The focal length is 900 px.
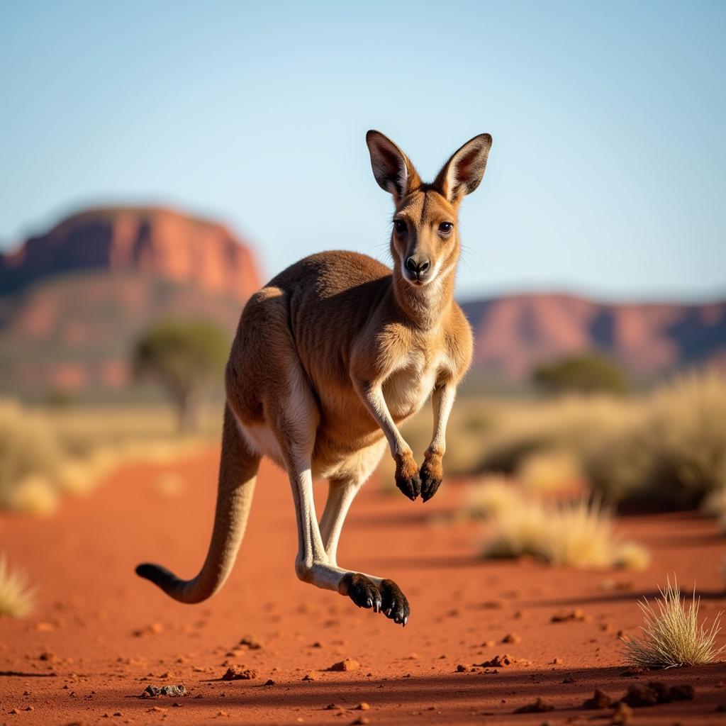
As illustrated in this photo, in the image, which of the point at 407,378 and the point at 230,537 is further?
the point at 230,537

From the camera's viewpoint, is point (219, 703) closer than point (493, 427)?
Yes

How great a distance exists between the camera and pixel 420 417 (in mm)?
29453

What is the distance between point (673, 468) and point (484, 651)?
10.0m

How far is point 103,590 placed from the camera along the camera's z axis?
11.4 meters

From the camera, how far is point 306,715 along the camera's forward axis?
4.39 m

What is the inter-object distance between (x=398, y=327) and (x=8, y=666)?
392 centimetres

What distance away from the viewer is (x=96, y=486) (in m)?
25.2

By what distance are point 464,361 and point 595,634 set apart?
8.88ft

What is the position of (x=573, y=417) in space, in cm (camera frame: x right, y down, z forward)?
(580, 150, 2491)

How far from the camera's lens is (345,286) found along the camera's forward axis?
5738 millimetres

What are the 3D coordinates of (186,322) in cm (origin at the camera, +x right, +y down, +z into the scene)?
(-1230, -280, 6300)

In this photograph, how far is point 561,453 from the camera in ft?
73.1

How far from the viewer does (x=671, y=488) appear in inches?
608

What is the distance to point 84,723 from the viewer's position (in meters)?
4.39

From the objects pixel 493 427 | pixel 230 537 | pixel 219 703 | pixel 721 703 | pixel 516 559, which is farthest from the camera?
pixel 493 427

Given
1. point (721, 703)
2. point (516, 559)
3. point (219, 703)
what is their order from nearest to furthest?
point (721, 703) < point (219, 703) < point (516, 559)

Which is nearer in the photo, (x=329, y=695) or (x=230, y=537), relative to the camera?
(x=329, y=695)

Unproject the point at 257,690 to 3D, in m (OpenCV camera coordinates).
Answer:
(-0.60, 1.86, 5.12)

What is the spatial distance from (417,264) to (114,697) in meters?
2.98

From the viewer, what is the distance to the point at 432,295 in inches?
198

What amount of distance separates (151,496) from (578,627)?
57.6ft

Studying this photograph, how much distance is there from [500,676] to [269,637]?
313 centimetres
